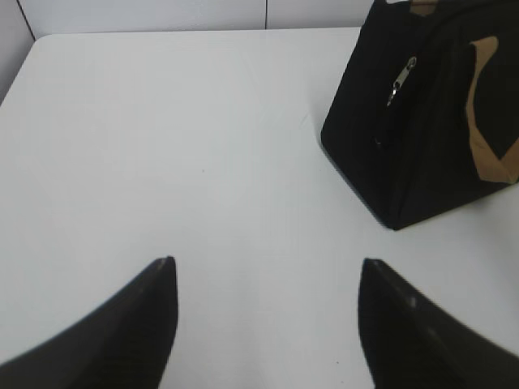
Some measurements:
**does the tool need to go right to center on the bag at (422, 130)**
Yes

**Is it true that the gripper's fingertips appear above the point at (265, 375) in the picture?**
Yes

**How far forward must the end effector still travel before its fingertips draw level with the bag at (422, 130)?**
229 mm

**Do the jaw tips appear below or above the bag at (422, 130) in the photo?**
Below

